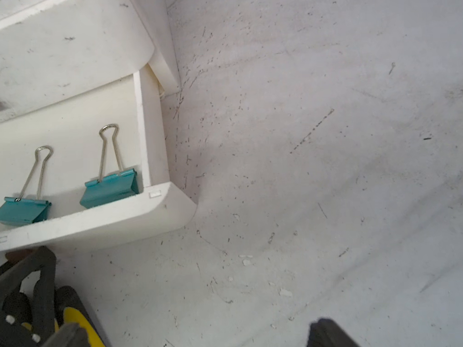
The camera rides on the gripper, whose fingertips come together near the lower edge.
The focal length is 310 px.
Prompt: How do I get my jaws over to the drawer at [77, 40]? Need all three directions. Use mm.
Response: Left 81 millimeters, up 63 millimeters and forward 157 millimeters

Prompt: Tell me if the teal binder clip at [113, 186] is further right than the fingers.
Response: No

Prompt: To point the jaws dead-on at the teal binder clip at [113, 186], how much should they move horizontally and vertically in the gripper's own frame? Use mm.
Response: Left 76 millimeters and down 58 millimeters

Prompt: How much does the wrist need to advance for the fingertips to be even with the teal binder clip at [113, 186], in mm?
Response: 181 millimeters

